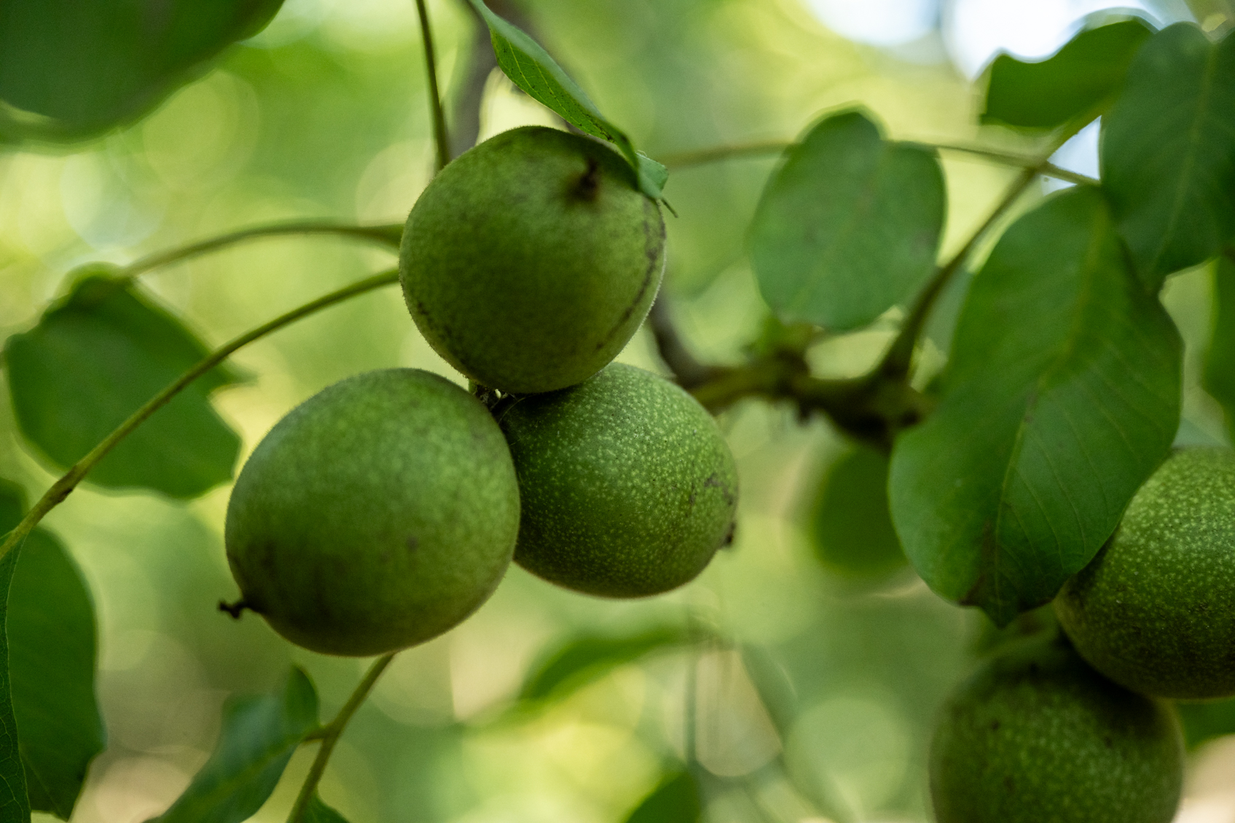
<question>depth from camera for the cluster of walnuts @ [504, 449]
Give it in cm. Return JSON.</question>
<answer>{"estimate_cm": 19.6}</answer>
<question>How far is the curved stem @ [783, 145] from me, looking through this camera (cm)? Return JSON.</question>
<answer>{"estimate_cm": 27.9}</answer>
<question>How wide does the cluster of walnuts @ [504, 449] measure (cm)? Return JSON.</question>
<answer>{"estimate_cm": 8.1}</answer>
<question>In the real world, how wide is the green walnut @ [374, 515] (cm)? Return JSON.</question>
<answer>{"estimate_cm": 4.3}</answer>
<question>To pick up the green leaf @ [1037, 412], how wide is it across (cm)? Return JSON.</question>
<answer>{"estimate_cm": 4.0}</answer>
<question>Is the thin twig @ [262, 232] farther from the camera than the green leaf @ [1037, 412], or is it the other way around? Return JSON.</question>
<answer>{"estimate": "thin twig"}</answer>
